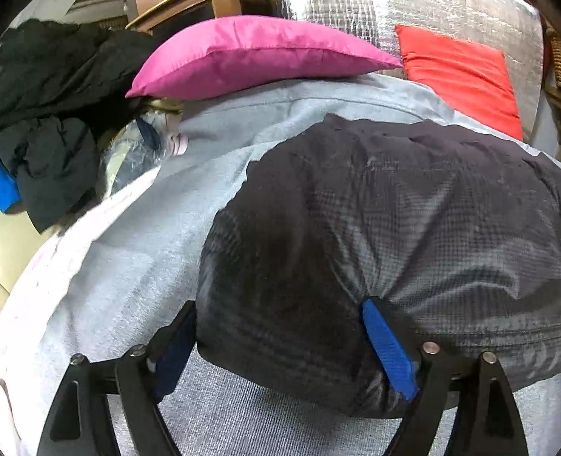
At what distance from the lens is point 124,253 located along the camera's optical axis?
211mm

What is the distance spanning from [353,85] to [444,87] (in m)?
0.32

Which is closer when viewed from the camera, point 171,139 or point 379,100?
point 379,100

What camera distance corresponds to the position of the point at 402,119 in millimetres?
261

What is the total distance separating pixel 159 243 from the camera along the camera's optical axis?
206mm

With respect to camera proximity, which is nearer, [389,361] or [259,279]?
[389,361]

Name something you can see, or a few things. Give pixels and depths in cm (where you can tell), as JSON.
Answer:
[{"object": "dark quilted jacket", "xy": [393, 226], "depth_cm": 11.8}, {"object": "pink cushion", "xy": [257, 52], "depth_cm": 22.5}, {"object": "pale grey cover", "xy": [136, 267]}]

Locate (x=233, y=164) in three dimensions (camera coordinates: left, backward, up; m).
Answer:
(0.060, -0.283, 0.081)

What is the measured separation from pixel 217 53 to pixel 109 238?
0.27m

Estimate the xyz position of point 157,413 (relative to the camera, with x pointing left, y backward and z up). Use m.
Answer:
(0.033, -0.040, -0.049)

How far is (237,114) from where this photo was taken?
28.7 cm

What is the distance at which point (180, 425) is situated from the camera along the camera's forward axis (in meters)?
0.08

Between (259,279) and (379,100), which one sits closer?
(259,279)

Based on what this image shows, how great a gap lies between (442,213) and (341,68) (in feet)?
0.84

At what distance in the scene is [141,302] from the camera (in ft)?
0.50

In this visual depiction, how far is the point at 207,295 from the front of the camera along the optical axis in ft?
0.30

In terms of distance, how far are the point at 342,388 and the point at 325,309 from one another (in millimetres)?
39

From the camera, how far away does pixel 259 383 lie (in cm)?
8.8
